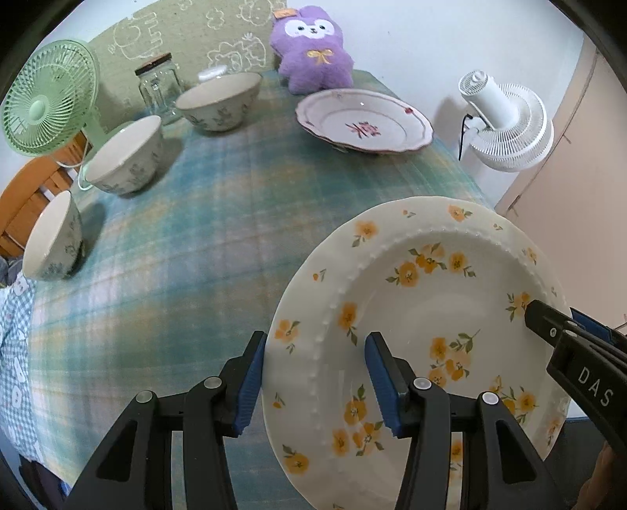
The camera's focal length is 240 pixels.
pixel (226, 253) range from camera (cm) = 20.3
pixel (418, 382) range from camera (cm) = 7.4
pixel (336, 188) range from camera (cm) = 23.2
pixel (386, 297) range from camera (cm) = 12.9
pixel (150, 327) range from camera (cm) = 17.4
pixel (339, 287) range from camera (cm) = 11.6
